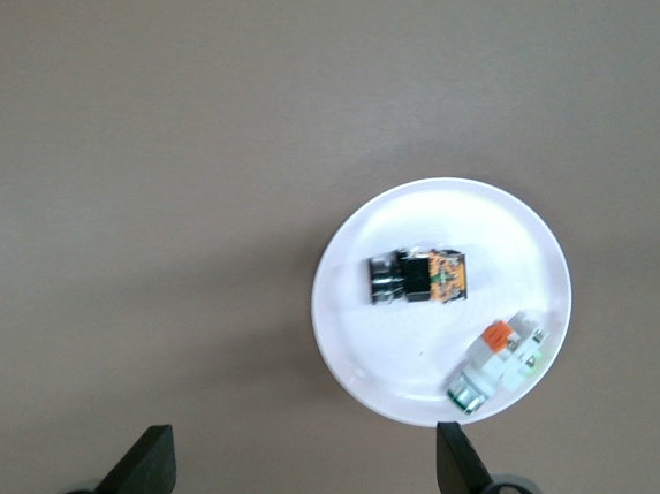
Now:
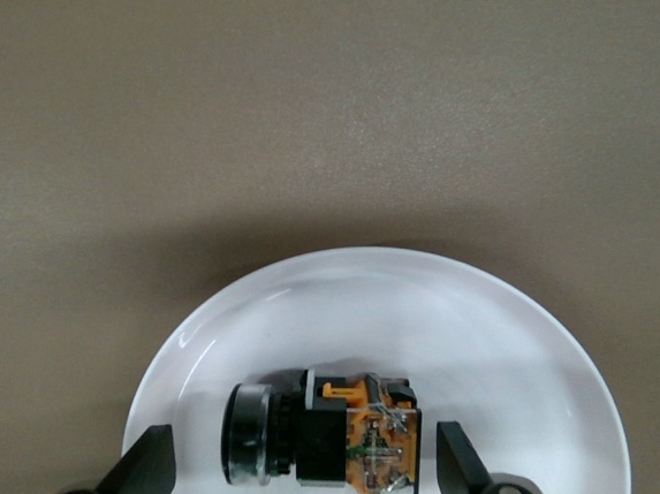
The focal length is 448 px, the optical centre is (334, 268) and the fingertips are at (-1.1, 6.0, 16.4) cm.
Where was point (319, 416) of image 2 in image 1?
[415, 262]
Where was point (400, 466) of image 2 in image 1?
[456, 284]
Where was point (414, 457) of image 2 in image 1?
[463, 278]
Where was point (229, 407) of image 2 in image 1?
[370, 268]
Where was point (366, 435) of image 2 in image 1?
[439, 269]
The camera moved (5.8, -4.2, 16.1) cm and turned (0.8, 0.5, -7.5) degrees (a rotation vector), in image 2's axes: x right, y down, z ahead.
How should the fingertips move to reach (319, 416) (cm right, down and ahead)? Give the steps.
In image 1: (415, 262)
Lens distortion: small
Without the rotation = (415, 262) rotated by (-0.8, -0.5, 7.5) degrees = (411, 279)
Disparity in y = 279 - 416 = -137 px
Pixels from centre = 279 - 268 = 11 px
Depth = (focal length × move down - pixels from centre × move ahead) / disparity = (448 × (-4.2) - 11 × 16.1) / (-137) = (-1881.6 - 177.1) / (-137) = -2058.7 / (-137) = 15.0 cm
Right of the camera = (x - centre x) × depth / focal length = (319 - 334) × 15.0 / 448 = -0.5 cm
Down from the camera = (y - centre y) × depth / focal length = (416 - 268) × 15.0 / 448 = 5.0 cm
From the fingertips = (right, down, depth) - fingertips = (-0.5, 5.0, 15.0) - (-1.1, 6.0, 16.4) = (0.6, -1.0, -1.4) cm
Between the fingers? maybe
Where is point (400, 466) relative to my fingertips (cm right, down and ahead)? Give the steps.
In image 1: (456, 284)
Lens distortion: small
Without the rotation = (456, 284) rotated by (-0.8, -0.5, 7.5) degrees = (448, 306)
Disparity in y = 306 - 466 = -160 px
Pixels from centre = 306 - 268 = 38 px
Depth = (focal length × move down - pixels from centre × move ahead) / disparity = (448 × (-4.2) - 38 × 16.1) / (-160) = (-1881.6 - 611.8) / (-160) = -2493.4 / (-160) = 15.6 cm
Right of the camera = (x - centre x) × depth / focal length = (400 - 334) × 15.6 / 448 = 2.3 cm
Down from the camera = (y - centre y) × depth / focal length = (466 - 268) × 15.6 / 448 = 6.9 cm
From the fingertips = (right, down, depth) - fingertips = (2.3, 6.9, 15.6) - (-1.1, 6.0, 16.4) = (3.4, 0.9, -0.8) cm
Between the fingers? maybe
